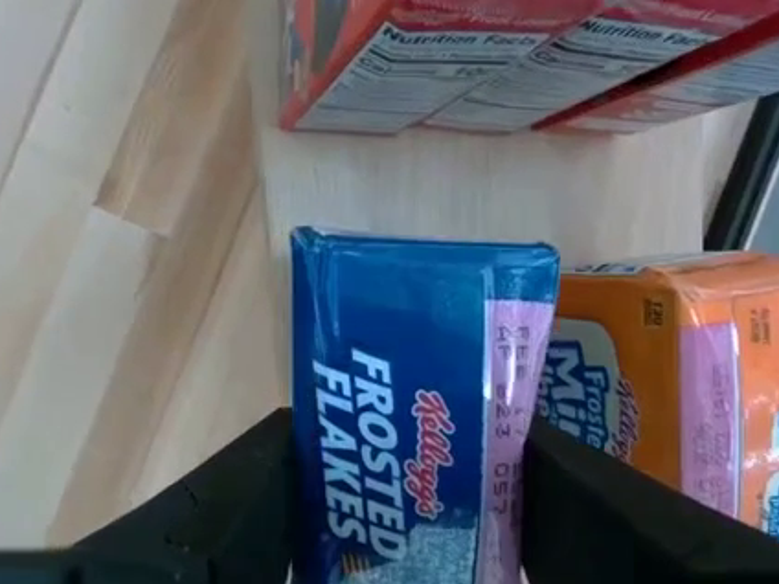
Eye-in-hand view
Q: I need the distance between the fingertips and the orange boxes seen at (745, 393).
Options: 40.6 cm | 22.4 cm | 12.3 cm | 6.8 cm
A: 6.8 cm
